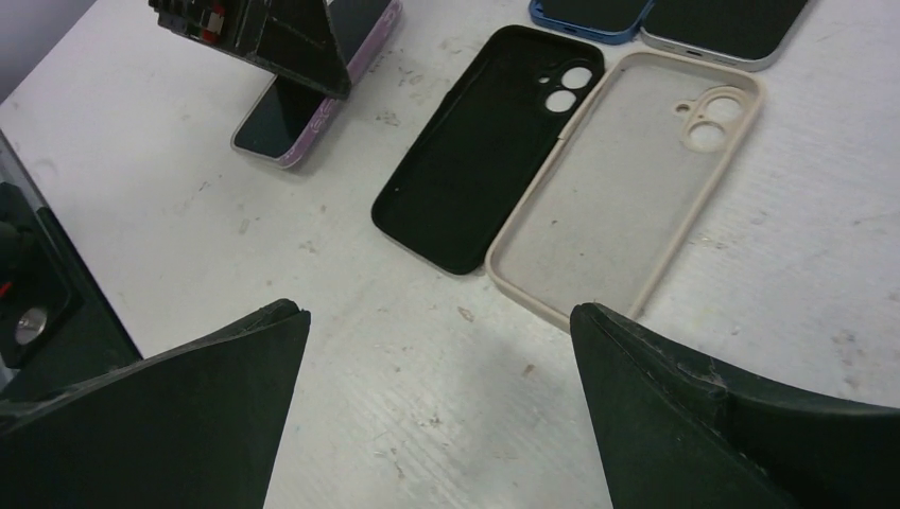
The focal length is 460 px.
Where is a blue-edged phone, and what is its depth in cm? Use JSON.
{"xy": [589, 25], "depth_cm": 26.8}
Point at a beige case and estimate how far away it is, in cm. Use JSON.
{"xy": [586, 246], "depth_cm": 22.6}
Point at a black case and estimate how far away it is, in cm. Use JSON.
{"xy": [470, 164], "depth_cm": 26.4}
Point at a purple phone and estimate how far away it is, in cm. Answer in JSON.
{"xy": [289, 117], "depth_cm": 31.6}
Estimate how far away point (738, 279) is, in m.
0.201
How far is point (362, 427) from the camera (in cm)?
23.4
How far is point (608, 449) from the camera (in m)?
0.119
